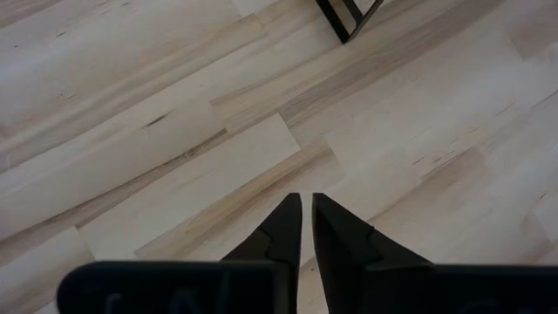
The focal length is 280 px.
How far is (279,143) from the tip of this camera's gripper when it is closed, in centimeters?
16.4

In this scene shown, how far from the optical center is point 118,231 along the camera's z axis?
0.247 meters

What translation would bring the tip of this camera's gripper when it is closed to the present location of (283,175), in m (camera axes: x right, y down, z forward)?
(-0.007, -0.004, 0.159)

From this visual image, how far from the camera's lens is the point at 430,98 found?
0.964 ft

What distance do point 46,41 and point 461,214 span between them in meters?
0.430

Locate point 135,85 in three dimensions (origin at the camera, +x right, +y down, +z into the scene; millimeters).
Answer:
(-132, -68, 256)

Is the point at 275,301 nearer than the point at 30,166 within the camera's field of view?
Yes

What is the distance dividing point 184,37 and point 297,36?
0.109m

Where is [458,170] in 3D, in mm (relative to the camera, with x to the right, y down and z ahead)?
(185, 11, 293)

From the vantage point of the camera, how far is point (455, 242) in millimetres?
287

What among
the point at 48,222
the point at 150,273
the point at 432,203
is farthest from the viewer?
the point at 432,203

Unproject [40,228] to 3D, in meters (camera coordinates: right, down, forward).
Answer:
(-0.205, 0.059, 0.239)

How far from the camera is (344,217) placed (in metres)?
0.081

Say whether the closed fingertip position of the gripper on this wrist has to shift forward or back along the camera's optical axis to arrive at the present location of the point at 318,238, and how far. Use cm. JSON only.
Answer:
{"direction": "back", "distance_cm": 1.9}

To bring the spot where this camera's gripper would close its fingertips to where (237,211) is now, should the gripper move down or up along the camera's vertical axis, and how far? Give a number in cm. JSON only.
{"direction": "down", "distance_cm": 2.9}

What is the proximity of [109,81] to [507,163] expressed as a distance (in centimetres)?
41.0

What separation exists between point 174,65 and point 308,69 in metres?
0.127

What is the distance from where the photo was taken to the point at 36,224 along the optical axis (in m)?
0.238

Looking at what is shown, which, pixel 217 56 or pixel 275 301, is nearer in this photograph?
pixel 275 301

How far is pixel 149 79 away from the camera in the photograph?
10.16 inches

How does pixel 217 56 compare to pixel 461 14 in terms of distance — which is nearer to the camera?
pixel 217 56

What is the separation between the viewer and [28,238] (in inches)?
9.33

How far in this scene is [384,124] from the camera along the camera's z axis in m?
0.285

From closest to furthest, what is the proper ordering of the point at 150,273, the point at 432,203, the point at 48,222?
the point at 150,273, the point at 48,222, the point at 432,203

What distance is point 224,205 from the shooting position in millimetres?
260

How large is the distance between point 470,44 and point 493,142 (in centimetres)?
11.0

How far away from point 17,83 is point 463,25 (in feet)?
1.444
